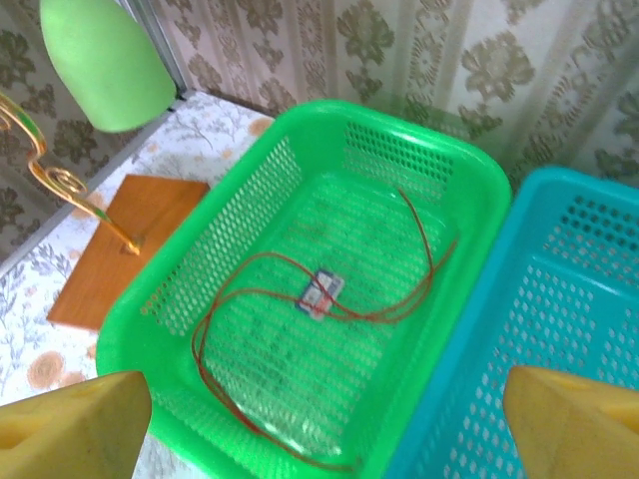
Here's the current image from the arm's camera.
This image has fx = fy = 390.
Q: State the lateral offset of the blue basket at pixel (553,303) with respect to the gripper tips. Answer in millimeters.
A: 243 millimeters right.
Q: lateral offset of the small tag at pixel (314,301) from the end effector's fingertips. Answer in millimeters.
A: 8 millimeters left.
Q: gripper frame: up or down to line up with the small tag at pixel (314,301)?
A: Down.
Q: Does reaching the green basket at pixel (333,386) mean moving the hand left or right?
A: Right.
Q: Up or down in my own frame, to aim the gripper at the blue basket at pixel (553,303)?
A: Down.
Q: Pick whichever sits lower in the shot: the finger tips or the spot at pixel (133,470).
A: The spot at pixel (133,470).
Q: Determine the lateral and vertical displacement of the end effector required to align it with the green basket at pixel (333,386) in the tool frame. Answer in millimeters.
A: 12 millimeters right / 222 millimeters down.
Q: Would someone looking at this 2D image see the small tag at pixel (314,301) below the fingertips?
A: No.
